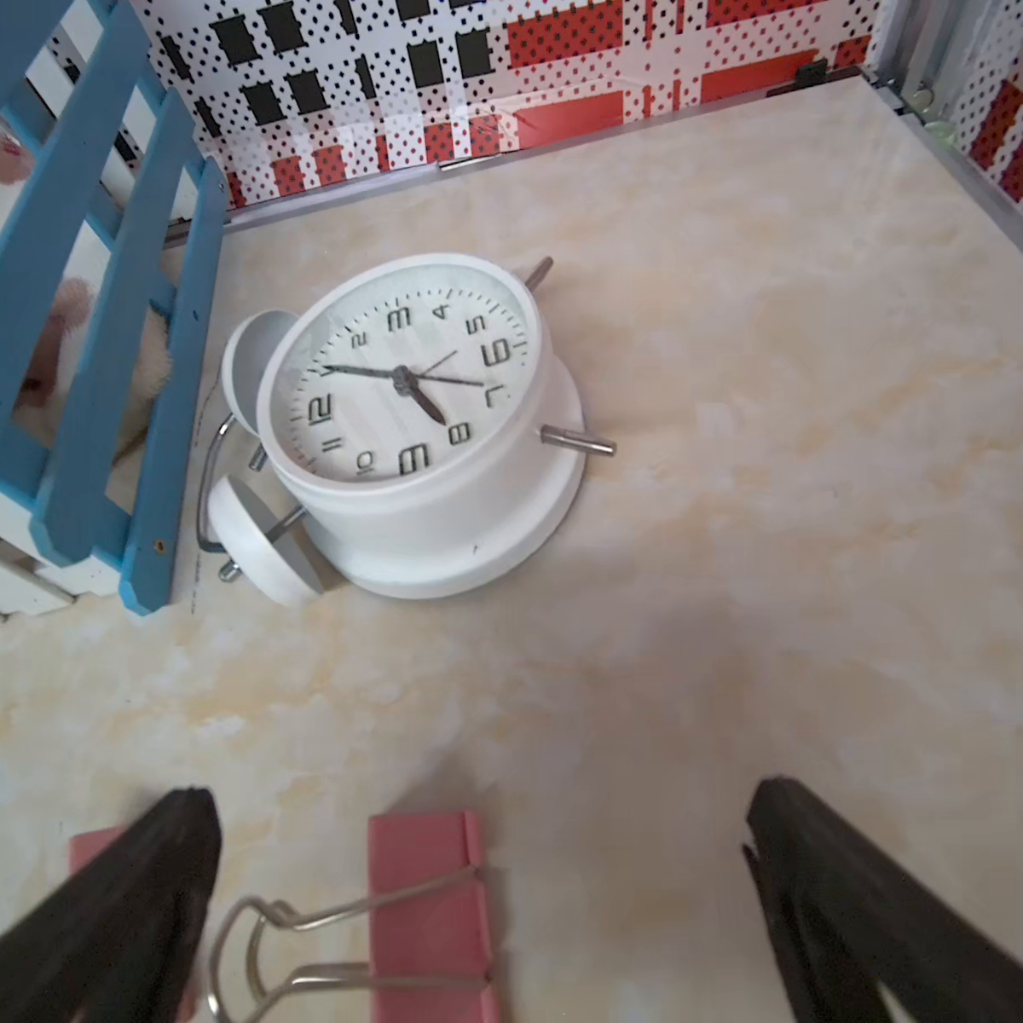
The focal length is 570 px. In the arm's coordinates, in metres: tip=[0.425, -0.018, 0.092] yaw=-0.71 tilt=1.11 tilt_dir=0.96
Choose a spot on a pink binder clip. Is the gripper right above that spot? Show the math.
Pink binder clip: pixel (428, 971)
Where the gripper would land: (531, 880)
Error right in the picture ≈ -0.026 m
Error up in the picture ≈ -0.019 m
Picture right, in the arm's axes = (cos(yaw), sin(yaw)) = (cos(-0.71), sin(-0.71)) = (0.758, -0.652)
Picture up, in the arm's axes = (-sin(yaw), cos(yaw)) = (0.652, 0.758)
Move = error right × picture right + error up × picture up = -0.026 × (0.758, -0.652) + (-0.019) × (0.652, 0.758) = (-0.032, 0.003) m
Goal = tip + move = (0.425, -0.018) + (-0.032, 0.003) = (0.393, -0.015) m
Length of the move = √((-0.032)² + 0.003²) = 0.032 m
Lined up (within 0.02 m)? 0.032 ≥ 0.02, so no
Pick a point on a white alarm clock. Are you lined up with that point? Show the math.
White alarm clock: pixel (411, 407)
Where the gripper would land: (531, 880)
Error right in the picture ≈ -0.028 m
Error up in the picture ≈ 0.121 m
Picture right, in the arm's axes = (cos(yaw), sin(yaw)) = (cos(-0.71), sin(-0.71)) = (0.758, -0.652)
Picture up, in the arm's axes = (-sin(yaw), cos(yaw)) = (0.652, 0.758)
Move = error right × picture right + error up × picture up = -0.028 × (0.758, -0.652) + 0.121 × (0.652, 0.758) = (0.058, 0.110) m
Goal = tip + move = (0.425, -0.018) + (0.058, 0.110) = (0.483, 0.092) m
Length of the move = √(0.058² + 0.110²) = 0.124 m
Lined up (within 0.02 m)? 0.124 ≥ 0.02, so no
